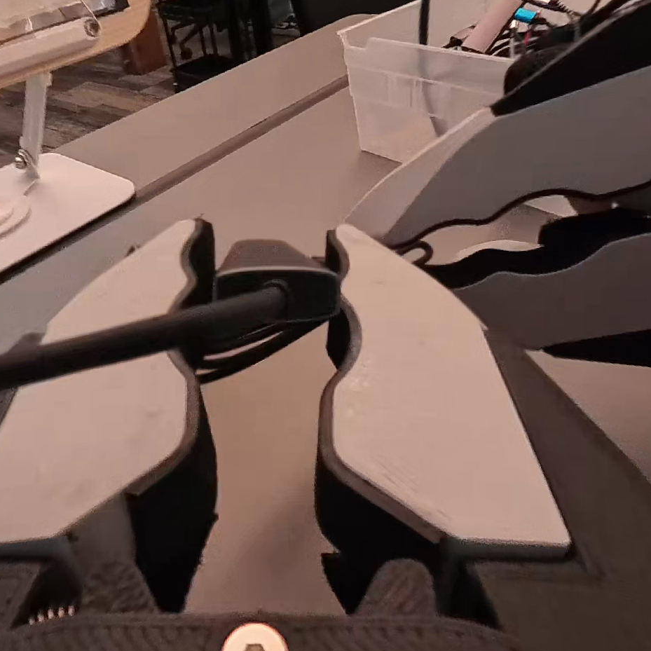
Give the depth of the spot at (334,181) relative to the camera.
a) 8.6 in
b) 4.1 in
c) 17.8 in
c) 17.8 in
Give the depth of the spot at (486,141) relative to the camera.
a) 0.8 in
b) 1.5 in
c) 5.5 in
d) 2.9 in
c) 5.5 in
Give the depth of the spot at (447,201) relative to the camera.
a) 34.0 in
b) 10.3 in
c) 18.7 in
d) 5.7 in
d) 5.7 in
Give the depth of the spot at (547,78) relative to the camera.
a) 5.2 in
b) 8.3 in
a) 5.2 in
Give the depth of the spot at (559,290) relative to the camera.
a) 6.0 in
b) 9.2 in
a) 6.0 in
